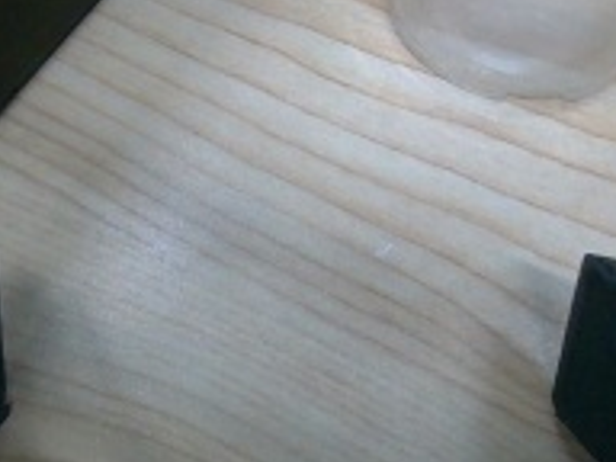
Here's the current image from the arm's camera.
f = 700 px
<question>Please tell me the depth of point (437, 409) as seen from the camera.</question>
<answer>10.3 centimeters</answer>
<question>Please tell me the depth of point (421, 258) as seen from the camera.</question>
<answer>11.6 centimeters</answer>
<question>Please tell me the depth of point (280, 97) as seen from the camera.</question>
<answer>12.9 centimeters</answer>
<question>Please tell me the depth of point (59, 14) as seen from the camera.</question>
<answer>12.3 centimeters</answer>
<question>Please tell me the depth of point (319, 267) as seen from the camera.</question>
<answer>11.3 centimeters</answer>
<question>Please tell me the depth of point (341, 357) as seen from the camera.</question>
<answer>10.6 centimeters</answer>
